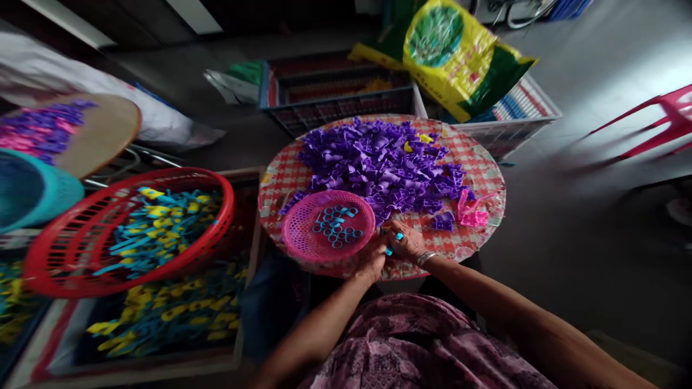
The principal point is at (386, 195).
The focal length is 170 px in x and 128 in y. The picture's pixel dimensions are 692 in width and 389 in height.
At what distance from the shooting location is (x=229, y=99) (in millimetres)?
1342

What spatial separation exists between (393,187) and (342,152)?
0.228m

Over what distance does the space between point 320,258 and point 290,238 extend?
4.12 inches

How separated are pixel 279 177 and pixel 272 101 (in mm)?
807

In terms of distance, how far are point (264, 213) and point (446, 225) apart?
1.786 ft

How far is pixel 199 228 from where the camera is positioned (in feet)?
2.084

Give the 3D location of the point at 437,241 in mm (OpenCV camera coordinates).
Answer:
(137, 162, 465)

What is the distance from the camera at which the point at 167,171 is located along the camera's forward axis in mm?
664

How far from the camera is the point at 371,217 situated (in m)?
0.429

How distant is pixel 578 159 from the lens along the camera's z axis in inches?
49.14

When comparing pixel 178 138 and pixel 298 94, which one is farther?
pixel 298 94

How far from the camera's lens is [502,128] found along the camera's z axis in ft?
2.795

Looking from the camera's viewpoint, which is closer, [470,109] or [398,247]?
[398,247]

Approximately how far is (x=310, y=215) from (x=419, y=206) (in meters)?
0.318

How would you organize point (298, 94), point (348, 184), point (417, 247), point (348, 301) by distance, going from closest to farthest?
point (348, 301) < point (417, 247) < point (348, 184) < point (298, 94)

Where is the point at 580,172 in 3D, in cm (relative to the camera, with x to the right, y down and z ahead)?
(143.4, -23.5, 128.5)

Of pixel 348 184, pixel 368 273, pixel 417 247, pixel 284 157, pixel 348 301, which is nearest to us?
pixel 348 301

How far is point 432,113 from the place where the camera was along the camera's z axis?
3.875 ft

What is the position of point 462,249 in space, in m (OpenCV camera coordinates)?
(0.200, 0.184, 0.456)

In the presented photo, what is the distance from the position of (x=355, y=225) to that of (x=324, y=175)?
23.5 centimetres

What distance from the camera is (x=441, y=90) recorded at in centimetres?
93.8

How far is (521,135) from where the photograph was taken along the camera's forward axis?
3.015 ft

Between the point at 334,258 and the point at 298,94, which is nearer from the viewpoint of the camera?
the point at 334,258
